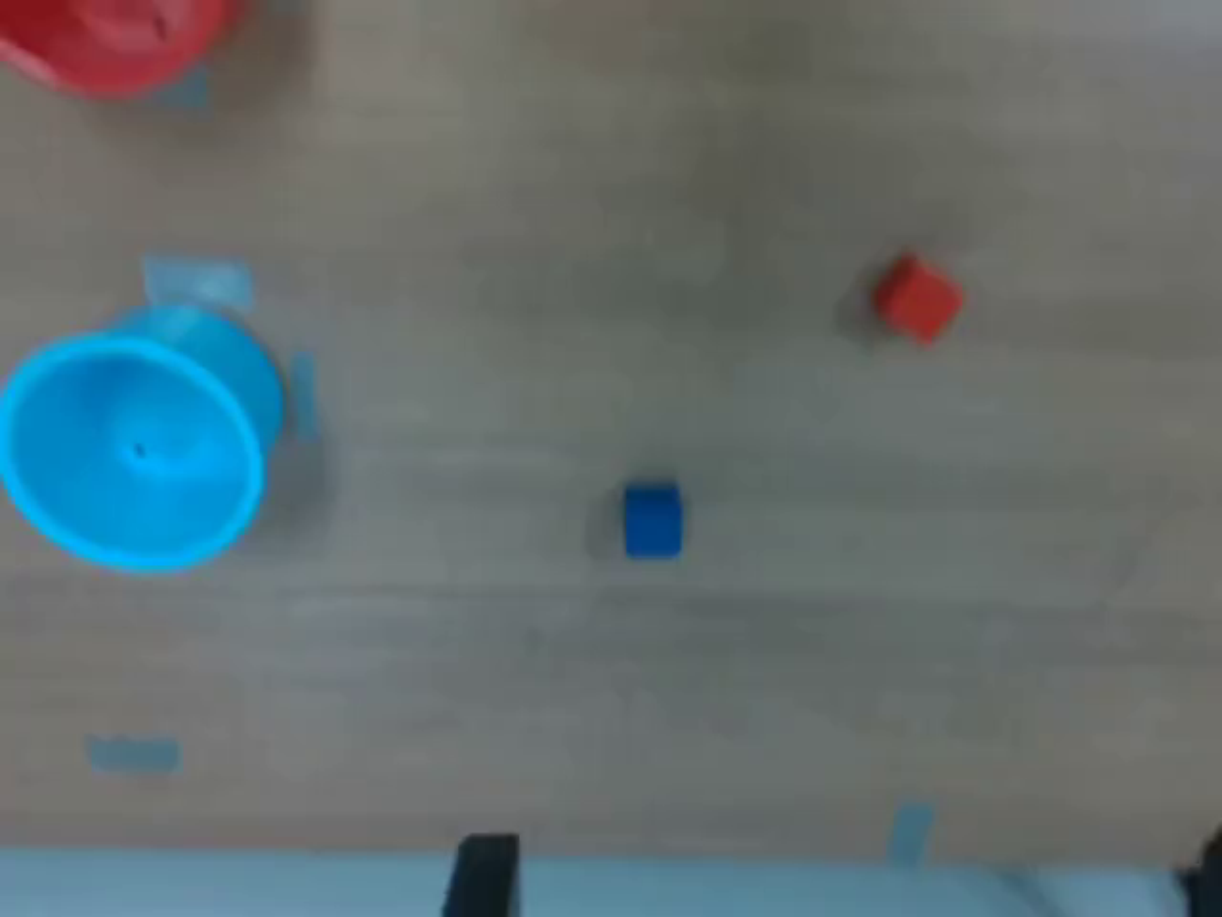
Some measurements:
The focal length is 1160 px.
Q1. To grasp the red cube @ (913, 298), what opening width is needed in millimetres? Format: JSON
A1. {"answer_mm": 34}

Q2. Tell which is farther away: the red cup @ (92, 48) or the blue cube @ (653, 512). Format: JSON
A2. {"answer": "blue cube"}

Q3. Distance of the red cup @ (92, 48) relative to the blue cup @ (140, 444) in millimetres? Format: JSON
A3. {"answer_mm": 167}

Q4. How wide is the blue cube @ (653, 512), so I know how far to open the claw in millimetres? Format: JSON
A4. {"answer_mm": 25}

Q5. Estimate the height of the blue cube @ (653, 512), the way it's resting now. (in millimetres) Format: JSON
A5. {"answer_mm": 28}

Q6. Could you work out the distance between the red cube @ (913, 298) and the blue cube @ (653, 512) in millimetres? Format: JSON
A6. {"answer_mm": 142}

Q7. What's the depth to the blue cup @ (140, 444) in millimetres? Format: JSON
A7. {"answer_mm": 518}

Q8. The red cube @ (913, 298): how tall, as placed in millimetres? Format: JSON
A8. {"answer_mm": 26}

